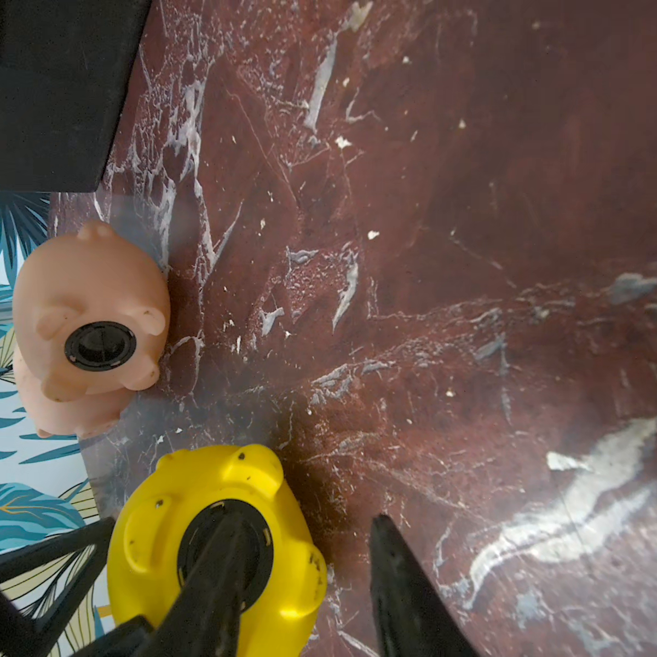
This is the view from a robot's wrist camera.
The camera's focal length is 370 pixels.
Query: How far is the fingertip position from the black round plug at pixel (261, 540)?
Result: 91 millimeters.
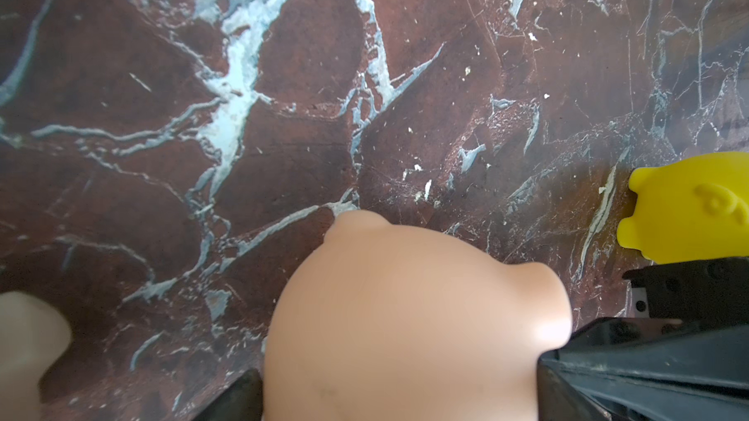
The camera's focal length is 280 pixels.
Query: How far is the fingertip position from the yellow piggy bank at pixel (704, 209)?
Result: 251 millimeters.
